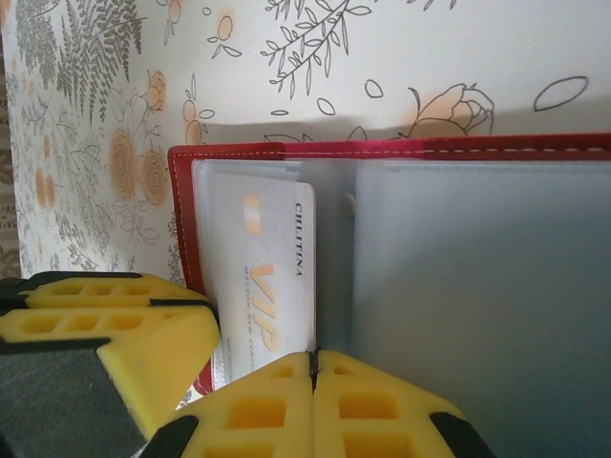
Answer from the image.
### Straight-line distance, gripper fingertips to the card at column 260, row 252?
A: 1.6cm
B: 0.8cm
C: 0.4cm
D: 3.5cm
D: 3.5cm

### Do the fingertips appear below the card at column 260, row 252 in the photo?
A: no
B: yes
B: yes

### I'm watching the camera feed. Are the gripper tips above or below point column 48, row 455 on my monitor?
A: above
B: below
A: above

